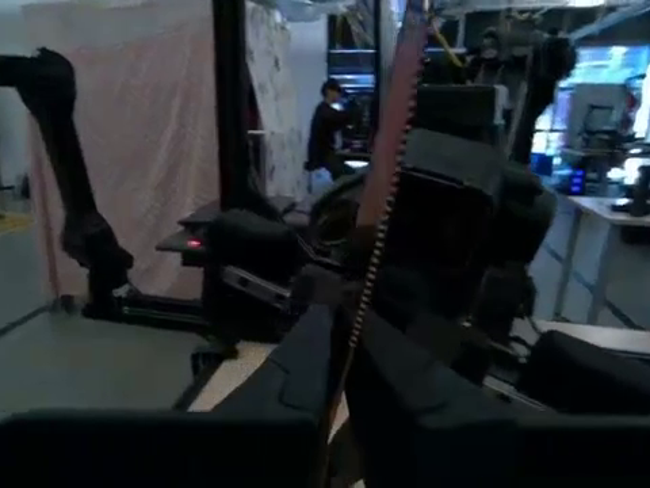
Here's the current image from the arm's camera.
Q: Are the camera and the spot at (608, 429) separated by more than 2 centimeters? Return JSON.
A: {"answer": true}
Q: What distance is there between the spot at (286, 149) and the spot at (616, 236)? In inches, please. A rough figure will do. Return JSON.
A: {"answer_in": 72}
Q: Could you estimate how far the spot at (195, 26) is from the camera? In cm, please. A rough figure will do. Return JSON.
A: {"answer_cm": 194}
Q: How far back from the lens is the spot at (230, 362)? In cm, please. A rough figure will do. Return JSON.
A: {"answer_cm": 60}
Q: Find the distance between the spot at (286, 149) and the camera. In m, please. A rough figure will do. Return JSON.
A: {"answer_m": 2.59}
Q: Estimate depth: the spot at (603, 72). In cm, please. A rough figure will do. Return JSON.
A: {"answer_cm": 454}
